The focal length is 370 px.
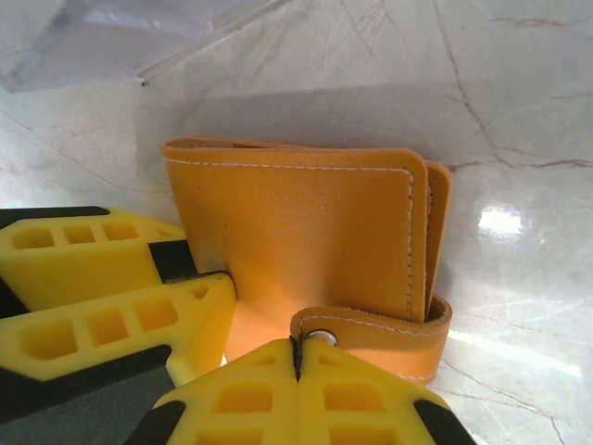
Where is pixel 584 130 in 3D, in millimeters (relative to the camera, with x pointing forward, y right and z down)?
(71, 57, -18)

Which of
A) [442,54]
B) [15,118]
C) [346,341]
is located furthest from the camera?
[15,118]

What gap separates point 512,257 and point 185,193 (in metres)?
0.090

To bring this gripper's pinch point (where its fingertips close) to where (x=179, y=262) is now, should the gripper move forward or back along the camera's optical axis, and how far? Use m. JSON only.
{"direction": "forward", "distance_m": 0.031}

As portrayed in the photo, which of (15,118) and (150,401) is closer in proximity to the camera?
(150,401)

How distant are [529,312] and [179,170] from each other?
10.3cm

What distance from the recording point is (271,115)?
96 millimetres

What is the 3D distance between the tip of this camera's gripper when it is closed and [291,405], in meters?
0.031

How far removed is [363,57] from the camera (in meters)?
0.079

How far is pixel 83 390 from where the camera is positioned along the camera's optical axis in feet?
0.237

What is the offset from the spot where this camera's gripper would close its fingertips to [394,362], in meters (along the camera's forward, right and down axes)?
(0.003, 0.026, 0.002)

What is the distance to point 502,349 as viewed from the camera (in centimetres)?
10.6

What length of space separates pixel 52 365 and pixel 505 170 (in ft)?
0.347

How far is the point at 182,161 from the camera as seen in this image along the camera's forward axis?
10.1cm

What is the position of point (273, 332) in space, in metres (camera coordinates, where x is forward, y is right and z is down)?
(0.118, -0.006, 0.035)

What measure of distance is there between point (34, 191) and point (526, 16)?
186mm

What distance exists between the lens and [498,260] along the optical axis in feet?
0.302

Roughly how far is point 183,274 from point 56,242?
0.130 feet

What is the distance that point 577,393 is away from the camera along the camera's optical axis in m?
0.104

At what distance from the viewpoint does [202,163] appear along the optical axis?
98mm

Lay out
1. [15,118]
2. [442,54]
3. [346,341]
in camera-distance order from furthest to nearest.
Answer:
[15,118], [346,341], [442,54]

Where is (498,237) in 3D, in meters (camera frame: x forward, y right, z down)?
(0.089, 0.051, 0.003)

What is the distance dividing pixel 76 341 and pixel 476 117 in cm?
10.1

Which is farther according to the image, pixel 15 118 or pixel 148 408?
pixel 15 118

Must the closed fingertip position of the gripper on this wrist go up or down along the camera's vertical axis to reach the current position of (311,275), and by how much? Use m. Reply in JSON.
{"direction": "up", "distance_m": 0.021}

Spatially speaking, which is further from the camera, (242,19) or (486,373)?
(486,373)

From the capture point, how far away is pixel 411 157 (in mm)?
73
